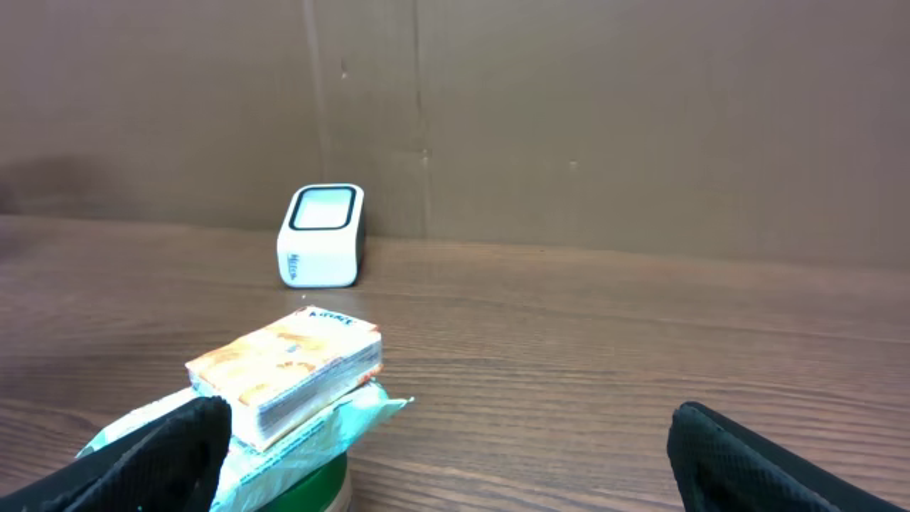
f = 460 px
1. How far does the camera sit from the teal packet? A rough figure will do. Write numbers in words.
eighteen centimetres
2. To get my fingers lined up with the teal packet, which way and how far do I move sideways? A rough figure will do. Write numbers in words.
eight centimetres to the left
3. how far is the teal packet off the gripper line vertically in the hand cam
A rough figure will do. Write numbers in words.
nine centimetres down
